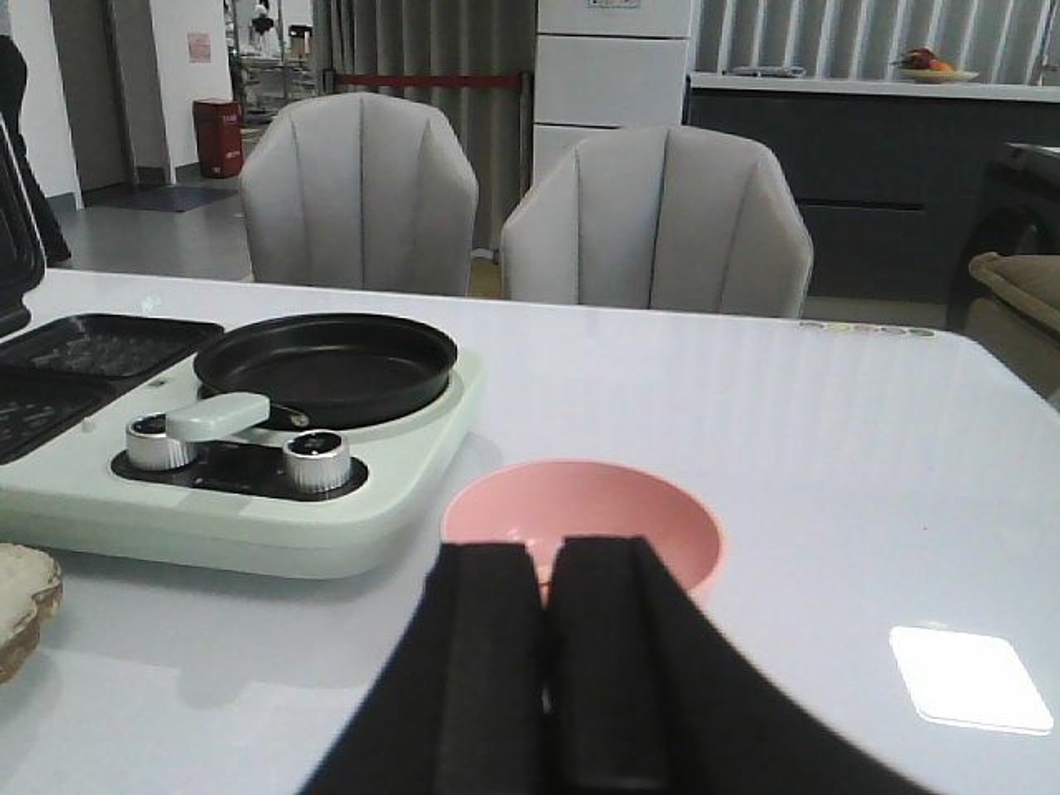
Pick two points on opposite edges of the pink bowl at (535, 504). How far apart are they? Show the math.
Actual size ≈ 13.1 cm
Edges: (443, 518), (719, 530)
Size in the image = sqrt((719 - 443)^2 + (530 - 518)^2) = 276 px
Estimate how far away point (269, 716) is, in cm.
34.7
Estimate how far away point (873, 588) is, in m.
0.446
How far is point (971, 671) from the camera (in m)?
0.388
